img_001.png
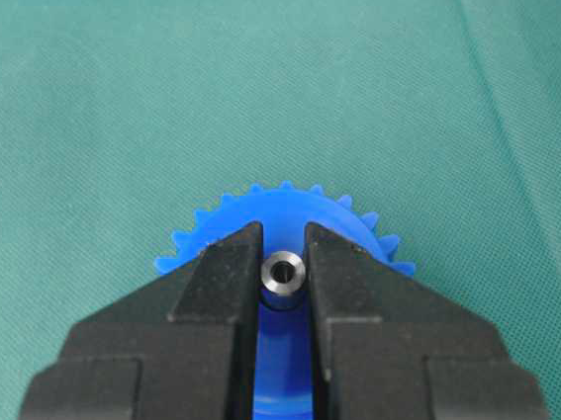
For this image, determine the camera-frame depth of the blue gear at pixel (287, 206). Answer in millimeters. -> 174 mm.
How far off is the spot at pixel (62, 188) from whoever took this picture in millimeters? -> 233 mm.
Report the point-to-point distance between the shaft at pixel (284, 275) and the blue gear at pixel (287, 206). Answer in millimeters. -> 34 mm.
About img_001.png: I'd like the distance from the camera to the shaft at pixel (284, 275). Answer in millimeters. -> 144 mm.
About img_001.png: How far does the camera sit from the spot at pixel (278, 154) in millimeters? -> 237 mm.
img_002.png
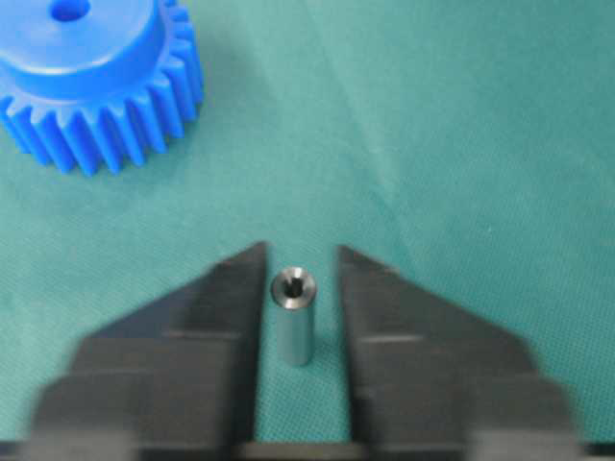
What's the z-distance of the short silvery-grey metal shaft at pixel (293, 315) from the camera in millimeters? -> 154 mm.
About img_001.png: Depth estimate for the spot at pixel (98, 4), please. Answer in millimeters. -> 273 mm.
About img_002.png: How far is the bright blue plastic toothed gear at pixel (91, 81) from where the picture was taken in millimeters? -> 204 mm.
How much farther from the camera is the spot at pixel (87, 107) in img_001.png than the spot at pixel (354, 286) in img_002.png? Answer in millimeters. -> 122 mm.
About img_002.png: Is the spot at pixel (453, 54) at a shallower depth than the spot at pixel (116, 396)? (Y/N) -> N.
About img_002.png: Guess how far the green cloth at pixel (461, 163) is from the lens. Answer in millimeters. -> 234 mm.
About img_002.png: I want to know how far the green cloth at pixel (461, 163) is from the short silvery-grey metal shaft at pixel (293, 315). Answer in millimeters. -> 111 mm.
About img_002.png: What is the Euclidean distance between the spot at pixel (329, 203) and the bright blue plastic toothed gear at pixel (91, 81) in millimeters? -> 90 mm.
